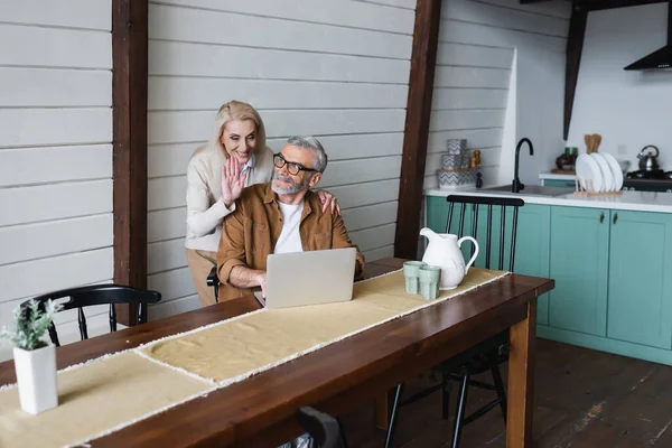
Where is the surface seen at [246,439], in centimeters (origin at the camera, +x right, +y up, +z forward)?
(-20, -48, 163)

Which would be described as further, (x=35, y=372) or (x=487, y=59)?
(x=487, y=59)

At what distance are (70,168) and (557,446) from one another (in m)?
2.37

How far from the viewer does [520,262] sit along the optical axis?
473 cm

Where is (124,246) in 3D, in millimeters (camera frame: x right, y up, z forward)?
(-886, -96, 3064)

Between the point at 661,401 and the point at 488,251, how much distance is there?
1.24 metres

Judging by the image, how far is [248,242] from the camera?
287 cm

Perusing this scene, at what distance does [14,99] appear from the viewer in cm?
265

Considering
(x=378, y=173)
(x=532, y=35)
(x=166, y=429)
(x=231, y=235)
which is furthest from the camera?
(x=532, y=35)

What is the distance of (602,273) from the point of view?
4.40 meters

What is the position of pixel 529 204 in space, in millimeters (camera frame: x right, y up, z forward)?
(1234, 125, 4664)

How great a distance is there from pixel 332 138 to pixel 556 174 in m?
2.60

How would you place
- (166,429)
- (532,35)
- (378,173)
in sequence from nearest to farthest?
(166,429) < (378,173) < (532,35)

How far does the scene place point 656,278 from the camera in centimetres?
421

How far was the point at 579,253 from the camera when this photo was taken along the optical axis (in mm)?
4477

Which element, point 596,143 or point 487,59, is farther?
point 596,143

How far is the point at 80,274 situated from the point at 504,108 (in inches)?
142

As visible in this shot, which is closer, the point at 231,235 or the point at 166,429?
the point at 166,429

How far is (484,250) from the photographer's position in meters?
4.83

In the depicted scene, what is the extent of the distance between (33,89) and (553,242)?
318 cm

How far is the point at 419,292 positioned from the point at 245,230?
72cm

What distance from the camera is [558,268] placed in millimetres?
4578

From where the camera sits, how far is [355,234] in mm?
4414
